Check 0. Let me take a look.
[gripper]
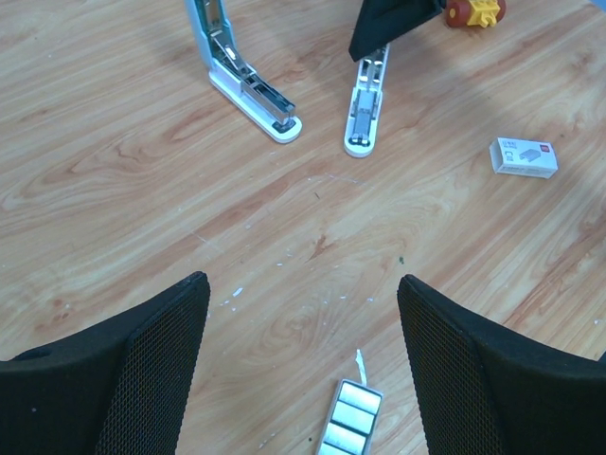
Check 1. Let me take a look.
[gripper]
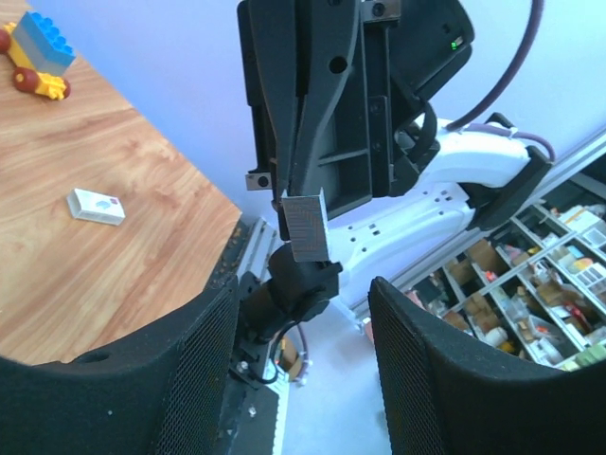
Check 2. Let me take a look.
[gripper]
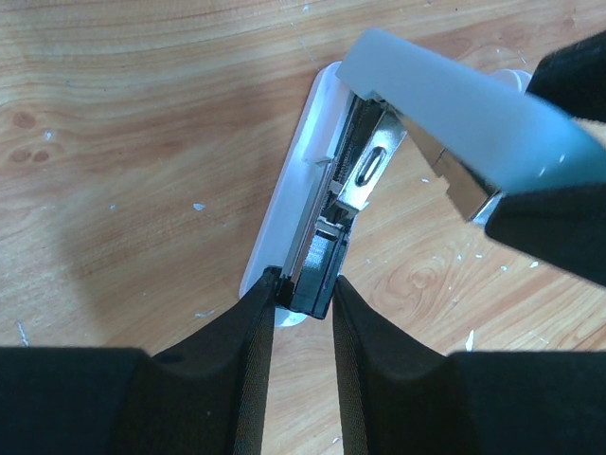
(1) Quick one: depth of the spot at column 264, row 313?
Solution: 11.0 cm
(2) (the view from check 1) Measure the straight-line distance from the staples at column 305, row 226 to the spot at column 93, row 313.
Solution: 31.5 cm
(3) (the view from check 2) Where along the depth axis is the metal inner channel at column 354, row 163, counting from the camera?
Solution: 13.4 cm
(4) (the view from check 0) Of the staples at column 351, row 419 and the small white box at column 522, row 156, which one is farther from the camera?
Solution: the small white box
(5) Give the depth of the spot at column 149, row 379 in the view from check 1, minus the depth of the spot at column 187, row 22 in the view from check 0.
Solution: -35.5 cm
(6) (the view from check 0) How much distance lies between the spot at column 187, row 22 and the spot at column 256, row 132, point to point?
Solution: 15.5 cm
